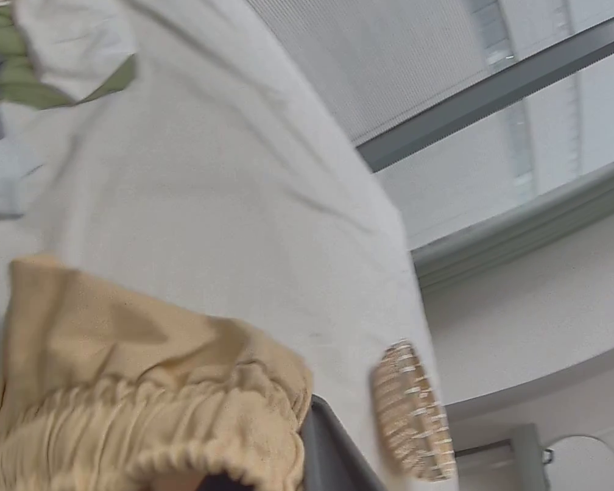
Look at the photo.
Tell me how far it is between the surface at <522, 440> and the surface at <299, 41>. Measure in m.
2.5
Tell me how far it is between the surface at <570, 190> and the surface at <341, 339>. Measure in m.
1.8
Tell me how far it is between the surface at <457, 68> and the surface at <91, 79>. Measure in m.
1.4
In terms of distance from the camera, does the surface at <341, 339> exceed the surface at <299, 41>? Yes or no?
No.
